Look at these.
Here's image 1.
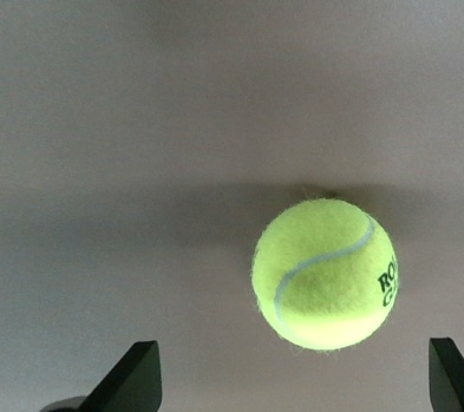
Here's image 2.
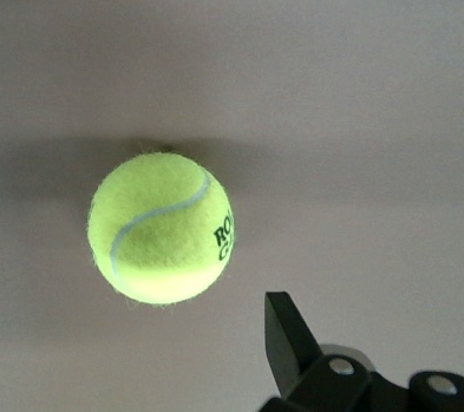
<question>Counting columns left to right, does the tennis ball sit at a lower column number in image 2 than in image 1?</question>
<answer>yes</answer>
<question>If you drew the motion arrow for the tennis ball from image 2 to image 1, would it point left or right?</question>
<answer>right</answer>
